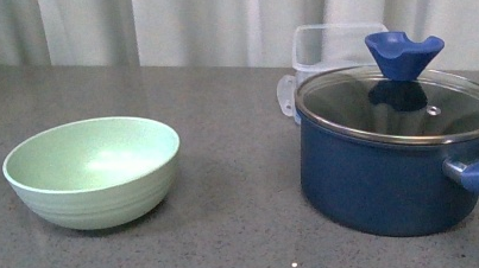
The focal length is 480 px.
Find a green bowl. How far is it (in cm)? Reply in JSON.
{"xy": [89, 170], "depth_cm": 43.8}
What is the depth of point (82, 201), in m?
0.335
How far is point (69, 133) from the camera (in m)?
0.426
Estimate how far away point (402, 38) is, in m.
0.390
